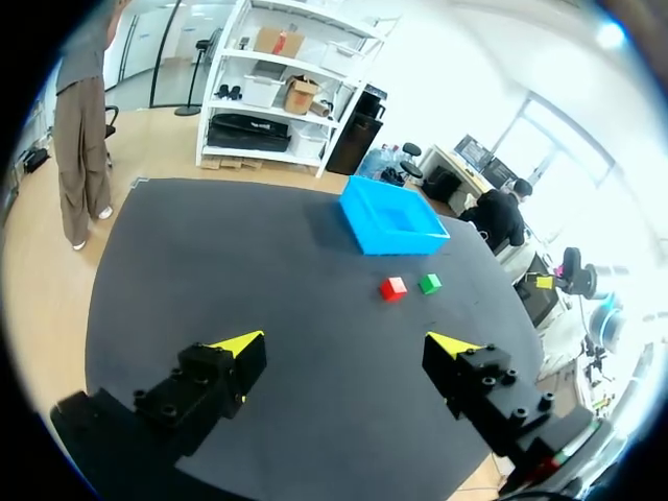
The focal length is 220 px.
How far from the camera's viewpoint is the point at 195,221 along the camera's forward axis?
11.18 inches

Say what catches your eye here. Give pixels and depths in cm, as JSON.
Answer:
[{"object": "red cube", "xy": [392, 288], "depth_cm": 35.4}]

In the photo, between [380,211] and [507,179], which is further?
[507,179]

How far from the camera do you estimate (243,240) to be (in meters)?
0.31

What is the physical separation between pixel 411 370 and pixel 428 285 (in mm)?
180

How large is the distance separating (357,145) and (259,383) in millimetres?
2131

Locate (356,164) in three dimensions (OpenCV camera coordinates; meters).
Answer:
(0.128, -0.936, 2.127)

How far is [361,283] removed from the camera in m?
0.36

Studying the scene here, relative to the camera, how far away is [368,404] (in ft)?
0.76

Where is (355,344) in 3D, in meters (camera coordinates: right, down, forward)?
(0.016, 0.122, 0.283)

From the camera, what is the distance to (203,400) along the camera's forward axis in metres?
0.05

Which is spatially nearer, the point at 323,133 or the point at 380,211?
the point at 380,211

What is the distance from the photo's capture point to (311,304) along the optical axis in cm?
29.5

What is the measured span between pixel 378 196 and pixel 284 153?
1481 millimetres

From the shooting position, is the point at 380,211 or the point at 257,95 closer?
the point at 380,211

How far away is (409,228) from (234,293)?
0.45 m

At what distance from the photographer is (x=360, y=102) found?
1669 millimetres

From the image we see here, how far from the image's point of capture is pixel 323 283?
32.6 centimetres
